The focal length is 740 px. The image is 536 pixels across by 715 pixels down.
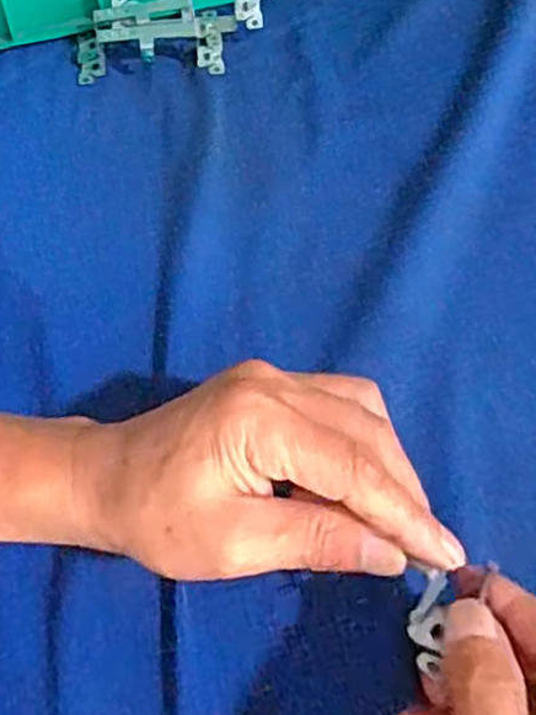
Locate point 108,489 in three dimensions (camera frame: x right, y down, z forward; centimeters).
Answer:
(-6.3, 4.7, 29.9)

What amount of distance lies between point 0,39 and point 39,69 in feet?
0.13

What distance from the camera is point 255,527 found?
0.29m

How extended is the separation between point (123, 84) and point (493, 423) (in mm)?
309

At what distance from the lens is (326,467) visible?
0.928ft

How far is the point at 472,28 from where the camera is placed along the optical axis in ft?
1.65

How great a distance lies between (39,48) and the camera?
488 millimetres

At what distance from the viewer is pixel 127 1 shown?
46.9 centimetres

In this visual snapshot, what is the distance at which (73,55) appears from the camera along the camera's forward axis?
483 millimetres

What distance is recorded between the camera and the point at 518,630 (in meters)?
0.30

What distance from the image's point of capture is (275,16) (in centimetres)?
50.5

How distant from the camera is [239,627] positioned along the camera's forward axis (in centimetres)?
34.6

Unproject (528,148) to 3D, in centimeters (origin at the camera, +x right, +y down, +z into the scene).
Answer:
(15.5, -12.9, 45.5)

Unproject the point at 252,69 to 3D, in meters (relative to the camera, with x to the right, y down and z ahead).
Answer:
(-0.010, -0.200, 0.486)
